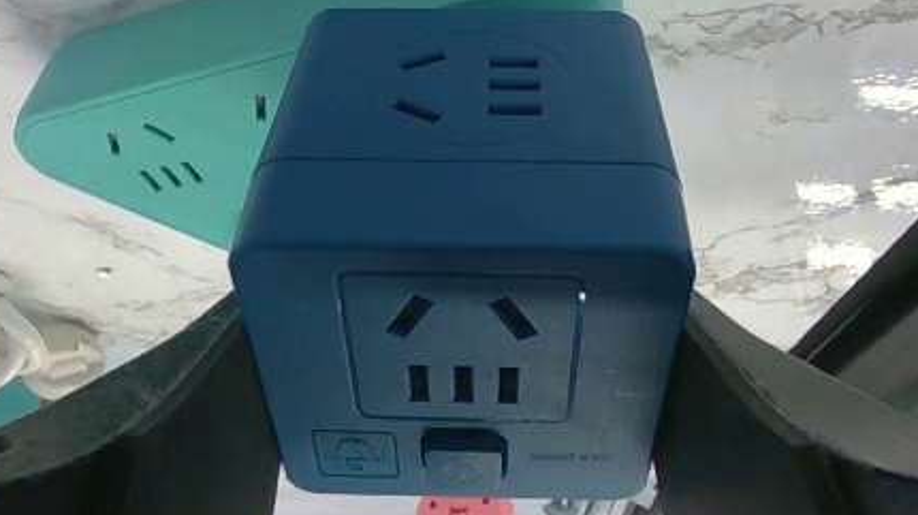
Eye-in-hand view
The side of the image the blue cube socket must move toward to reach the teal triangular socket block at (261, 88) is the left.
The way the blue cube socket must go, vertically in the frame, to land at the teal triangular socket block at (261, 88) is up.
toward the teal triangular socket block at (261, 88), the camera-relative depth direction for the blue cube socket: farther
